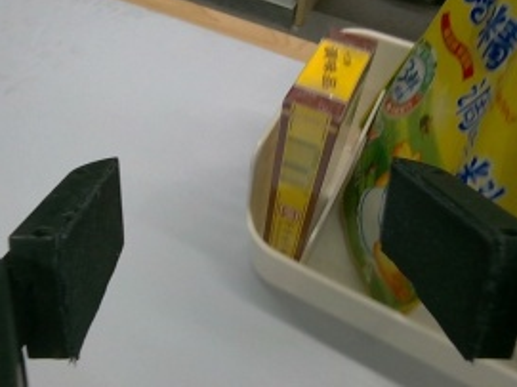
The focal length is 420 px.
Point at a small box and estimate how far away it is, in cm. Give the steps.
Pixel: (321, 96)
Endpoints: (280, 131), (338, 150)
Size in pixels = √((338 − 280)² + (150 − 131)²) = 61 px
Actual size ≈ 2.5 cm
Distance = focal length × actual size ÷ size in pixels = 420 × 2.5 ÷ 61 = 17.2 cm
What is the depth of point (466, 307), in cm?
7.3
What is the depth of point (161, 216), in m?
0.270
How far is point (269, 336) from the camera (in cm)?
22.5
